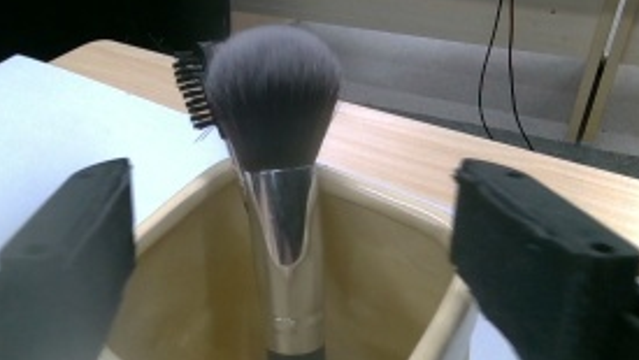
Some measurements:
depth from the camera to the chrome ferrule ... 13.2 cm
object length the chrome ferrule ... 4.8 cm
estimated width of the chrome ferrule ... 1.8 cm
